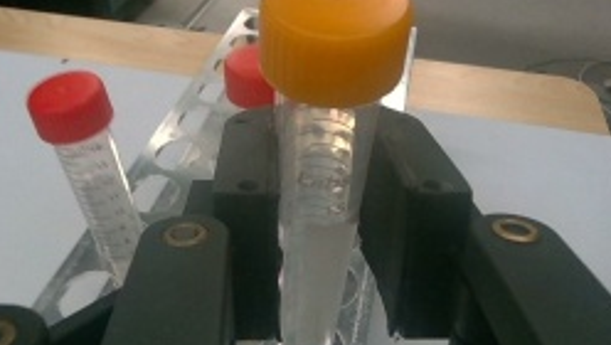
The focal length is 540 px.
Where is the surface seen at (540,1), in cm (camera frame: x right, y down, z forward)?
(90.5, -66.2, 208.6)

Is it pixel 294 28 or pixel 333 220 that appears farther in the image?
pixel 333 220

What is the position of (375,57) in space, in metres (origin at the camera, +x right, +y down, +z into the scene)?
(0.008, -0.013, 0.063)

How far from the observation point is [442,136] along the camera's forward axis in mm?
347

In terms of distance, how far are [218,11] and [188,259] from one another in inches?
78.11

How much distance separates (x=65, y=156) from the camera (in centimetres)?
14.6

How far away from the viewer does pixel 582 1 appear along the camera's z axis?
2099mm

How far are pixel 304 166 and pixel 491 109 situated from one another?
0.35 meters

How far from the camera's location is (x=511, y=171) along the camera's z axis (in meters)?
0.33

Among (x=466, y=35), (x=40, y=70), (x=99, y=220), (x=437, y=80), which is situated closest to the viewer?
(x=99, y=220)

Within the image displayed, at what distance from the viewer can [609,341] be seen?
0.187ft

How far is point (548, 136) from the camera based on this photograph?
0.35 m

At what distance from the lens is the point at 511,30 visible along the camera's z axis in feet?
6.22

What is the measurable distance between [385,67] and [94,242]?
0.14m

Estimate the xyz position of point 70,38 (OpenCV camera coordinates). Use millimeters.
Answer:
(-209, -119, 461)

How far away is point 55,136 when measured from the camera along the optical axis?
5.50 inches

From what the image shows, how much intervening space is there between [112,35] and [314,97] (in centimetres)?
45.0

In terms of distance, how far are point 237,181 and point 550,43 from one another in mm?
2007

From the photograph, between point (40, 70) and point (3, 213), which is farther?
point (40, 70)

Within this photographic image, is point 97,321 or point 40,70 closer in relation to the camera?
point 97,321

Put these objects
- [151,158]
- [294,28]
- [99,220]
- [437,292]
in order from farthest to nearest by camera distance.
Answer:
[151,158], [99,220], [437,292], [294,28]

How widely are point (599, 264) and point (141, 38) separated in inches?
15.21

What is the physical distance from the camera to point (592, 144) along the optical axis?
1.147 ft
